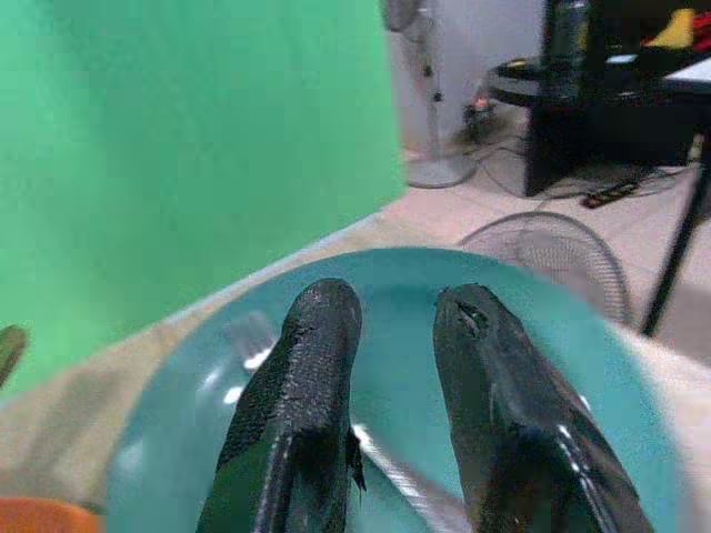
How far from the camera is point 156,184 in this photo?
30.5 cm

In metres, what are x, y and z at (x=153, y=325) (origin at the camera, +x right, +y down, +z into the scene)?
(-0.156, 0.045, 0.340)

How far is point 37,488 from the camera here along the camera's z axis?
0.233 meters

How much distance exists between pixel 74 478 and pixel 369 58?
337 mm

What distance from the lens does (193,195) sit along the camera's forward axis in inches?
12.64

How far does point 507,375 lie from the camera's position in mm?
66

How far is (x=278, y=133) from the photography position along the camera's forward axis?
13.35 inches

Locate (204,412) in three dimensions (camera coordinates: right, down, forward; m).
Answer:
(-0.080, 0.075, 0.232)

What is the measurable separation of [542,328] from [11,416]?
0.322 meters

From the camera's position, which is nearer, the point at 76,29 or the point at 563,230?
the point at 76,29

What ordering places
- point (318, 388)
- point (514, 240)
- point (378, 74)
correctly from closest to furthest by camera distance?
point (318, 388) < point (378, 74) < point (514, 240)

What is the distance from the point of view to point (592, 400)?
0.185 m

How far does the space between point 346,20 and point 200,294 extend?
233 mm

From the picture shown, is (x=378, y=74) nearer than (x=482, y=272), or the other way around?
(x=482, y=272)

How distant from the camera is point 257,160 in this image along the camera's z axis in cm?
33.8

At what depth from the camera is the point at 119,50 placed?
0.264 m

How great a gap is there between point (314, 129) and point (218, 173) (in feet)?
0.272

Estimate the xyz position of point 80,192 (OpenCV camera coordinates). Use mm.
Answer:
(-175, -45, 282)

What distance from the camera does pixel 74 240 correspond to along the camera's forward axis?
0.953 feet

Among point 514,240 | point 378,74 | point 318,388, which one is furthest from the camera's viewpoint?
point 514,240

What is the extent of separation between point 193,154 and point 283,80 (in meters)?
0.083

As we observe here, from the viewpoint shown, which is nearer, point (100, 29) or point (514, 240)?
point (100, 29)

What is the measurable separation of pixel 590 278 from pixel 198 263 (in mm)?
721
